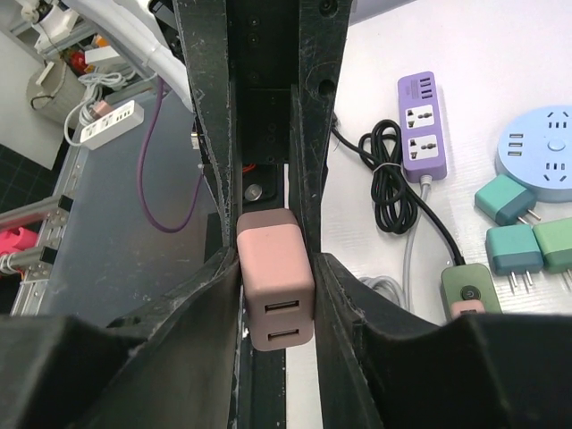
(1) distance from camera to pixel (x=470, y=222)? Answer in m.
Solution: About 0.400 metres.
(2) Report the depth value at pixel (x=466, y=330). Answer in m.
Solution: About 0.033 metres.
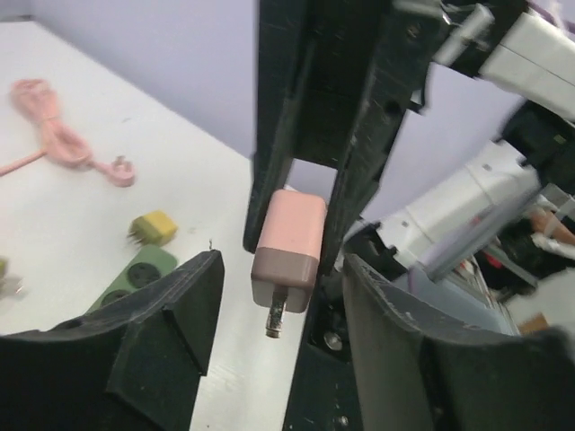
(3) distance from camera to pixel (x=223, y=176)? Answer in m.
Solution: About 0.658 metres.
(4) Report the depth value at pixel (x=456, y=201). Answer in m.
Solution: About 0.434 metres.
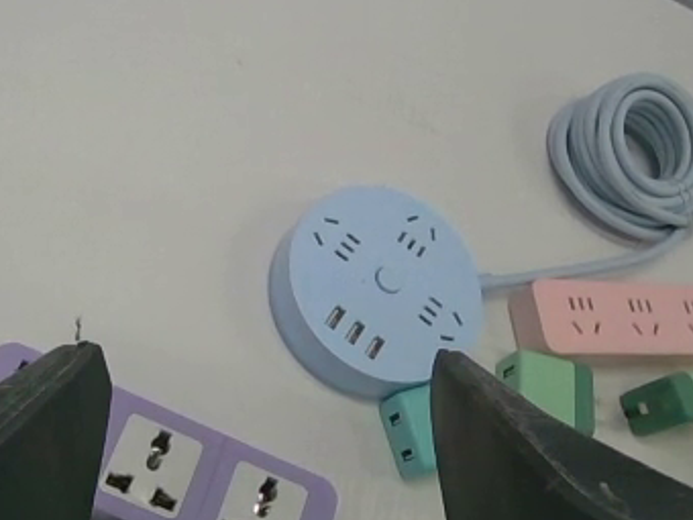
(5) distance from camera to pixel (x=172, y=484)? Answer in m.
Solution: About 0.317 metres.
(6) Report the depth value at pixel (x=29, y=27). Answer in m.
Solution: About 0.414 metres.
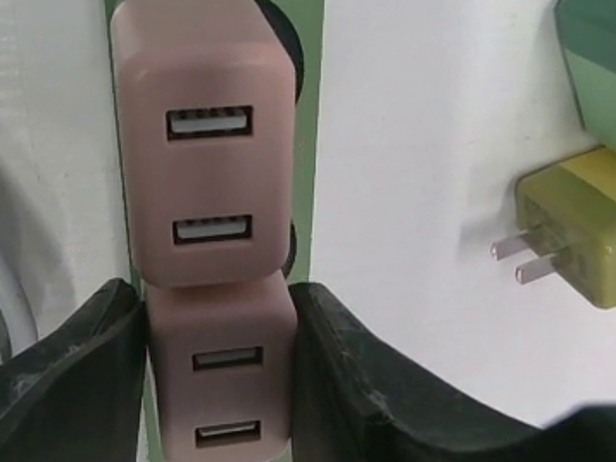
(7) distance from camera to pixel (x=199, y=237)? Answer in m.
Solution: About 0.105 metres.
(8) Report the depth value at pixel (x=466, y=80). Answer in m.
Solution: About 0.191 metres.
